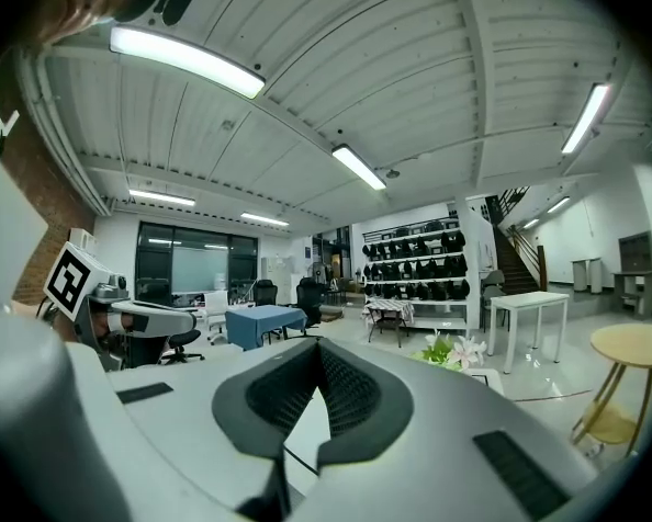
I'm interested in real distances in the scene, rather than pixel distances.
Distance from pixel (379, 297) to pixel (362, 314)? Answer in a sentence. The actual distance between pixel (362, 314) and pixel (379, 297) is close to 0.91 m.
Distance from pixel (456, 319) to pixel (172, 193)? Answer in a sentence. Measured in 3D, the distance from pixel (172, 193) to pixel (456, 319) is 6.38 m.
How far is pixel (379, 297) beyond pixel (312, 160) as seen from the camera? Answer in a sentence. The difference in camera distance, pixel (379, 297) minus pixel (312, 160), is 1.21 m.
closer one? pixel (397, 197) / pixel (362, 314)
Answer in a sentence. Of pixel (397, 197) and pixel (362, 314), the camera is closer to pixel (362, 314).
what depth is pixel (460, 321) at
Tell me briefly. Pixel (460, 321) lies at roughly 2.58 m from the camera.
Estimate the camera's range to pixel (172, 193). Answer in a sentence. From where the picture was taken, pixel (172, 193) is about 2.57 m away.
